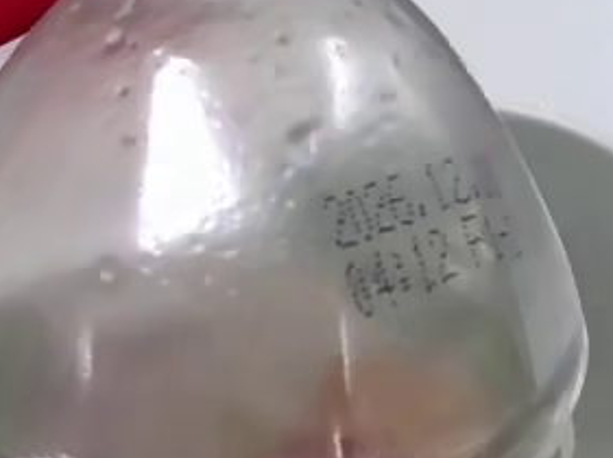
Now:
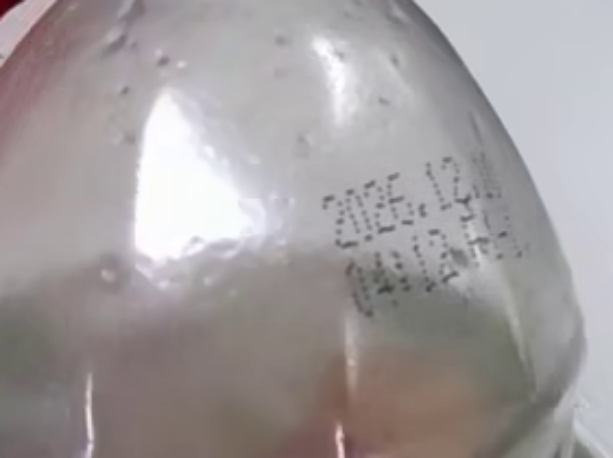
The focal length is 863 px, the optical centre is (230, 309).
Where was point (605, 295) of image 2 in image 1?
out of view
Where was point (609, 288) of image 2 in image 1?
out of view
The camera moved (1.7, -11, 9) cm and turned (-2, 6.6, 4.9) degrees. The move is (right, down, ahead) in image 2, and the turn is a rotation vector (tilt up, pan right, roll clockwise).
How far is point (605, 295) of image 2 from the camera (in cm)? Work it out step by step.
In image 1: out of view, so can't triangulate
Depth: about 51.4 cm
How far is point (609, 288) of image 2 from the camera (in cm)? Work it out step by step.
In image 1: out of view, so can't triangulate
Depth: about 51.6 cm
